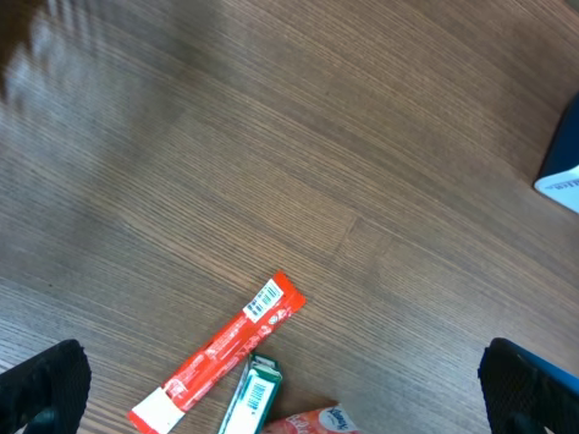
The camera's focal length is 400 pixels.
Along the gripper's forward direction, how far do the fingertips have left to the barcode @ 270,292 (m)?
0.184 m more.

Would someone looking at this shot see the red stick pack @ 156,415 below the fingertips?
Yes.

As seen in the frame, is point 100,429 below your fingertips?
Yes.

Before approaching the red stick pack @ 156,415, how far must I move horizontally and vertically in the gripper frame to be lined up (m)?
The alignment correction needed for the red stick pack @ 156,415 in gripper coordinates is 0.095 m to the left and 0.185 m down.

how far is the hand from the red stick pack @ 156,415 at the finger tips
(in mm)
Around 244 mm to the red stick pack @ 156,415.

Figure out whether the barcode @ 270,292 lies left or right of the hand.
Going by the photo, left.

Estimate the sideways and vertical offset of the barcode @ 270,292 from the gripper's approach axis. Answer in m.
To center the barcode @ 270,292 on the tool axis, the gripper moves 0.012 m to the left and 0.115 m down.

